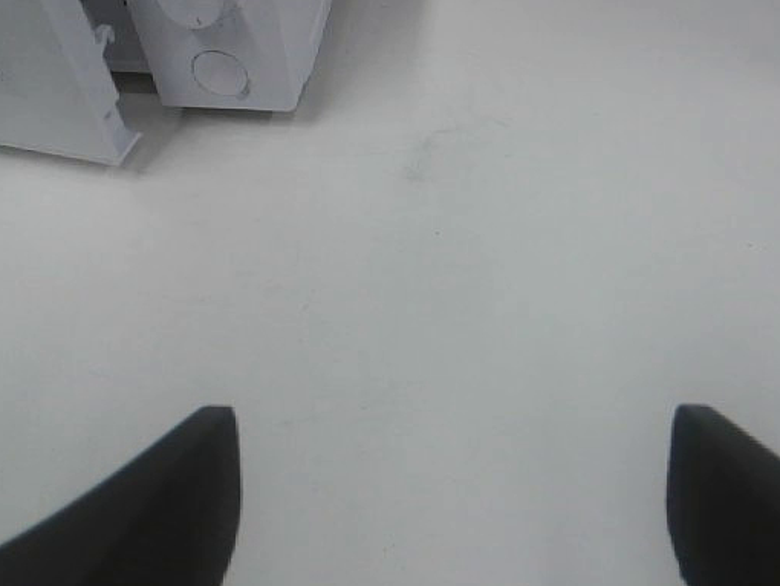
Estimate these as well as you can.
Prompt: What's the remaining forward stroke to the microwave at pixel <259, 0>? Give it in inches. Round it. Just the number.
Response: 15

Prompt: In the gripper's frame of reference, is the microwave at pixel <259, 0> up or down from the jaws' axis, and how much? Give it in inches. Round it. Just the number. Count up as positive.
Response: 2

Prompt: How far must the arm move sideways so the gripper is aligned with the microwave at pixel <259, 0>? Give it in inches. Round it. Just the number. Count left as positive.
Response: 4

